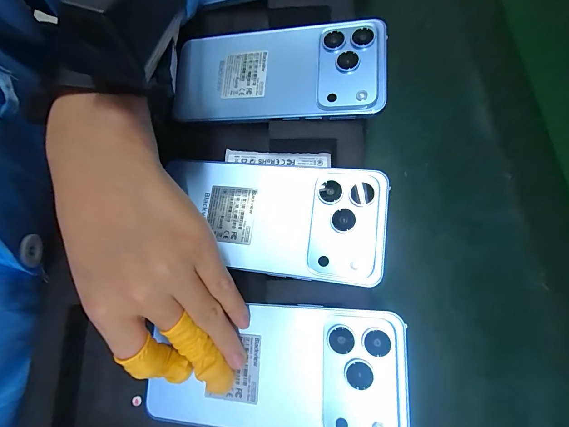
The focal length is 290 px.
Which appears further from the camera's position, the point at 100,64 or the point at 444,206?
the point at 444,206

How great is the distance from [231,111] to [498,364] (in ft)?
0.879

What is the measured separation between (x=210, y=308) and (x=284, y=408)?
0.254 ft

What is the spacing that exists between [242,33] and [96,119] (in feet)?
0.491

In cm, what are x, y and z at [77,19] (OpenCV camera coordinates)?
(-7.4, -7.0, 10.5)

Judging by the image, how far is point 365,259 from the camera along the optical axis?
7.18 inches

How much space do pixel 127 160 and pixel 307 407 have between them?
0.171 m

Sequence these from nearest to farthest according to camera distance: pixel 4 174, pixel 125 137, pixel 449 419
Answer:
pixel 125 137 < pixel 4 174 < pixel 449 419

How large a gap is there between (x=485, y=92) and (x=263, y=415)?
0.300 meters

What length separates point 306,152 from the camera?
0.758 feet

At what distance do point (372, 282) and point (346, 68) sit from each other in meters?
0.150

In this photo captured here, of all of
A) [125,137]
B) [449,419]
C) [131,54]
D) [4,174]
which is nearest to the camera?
[131,54]

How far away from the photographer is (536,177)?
0.231 metres

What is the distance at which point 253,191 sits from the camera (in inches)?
8.14

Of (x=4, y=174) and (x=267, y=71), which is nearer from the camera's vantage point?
(x=4, y=174)

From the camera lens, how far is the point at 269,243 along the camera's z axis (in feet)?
0.650

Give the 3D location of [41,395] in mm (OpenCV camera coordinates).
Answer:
(-153, 115, 185)

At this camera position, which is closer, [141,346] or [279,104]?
[141,346]

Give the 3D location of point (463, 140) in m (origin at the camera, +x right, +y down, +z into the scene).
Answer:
(0.152, -0.062, 0.249)

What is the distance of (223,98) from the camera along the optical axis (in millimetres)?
227

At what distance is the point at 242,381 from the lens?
18.3 centimetres

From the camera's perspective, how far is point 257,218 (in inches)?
7.97

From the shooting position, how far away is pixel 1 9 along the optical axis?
0.566ft
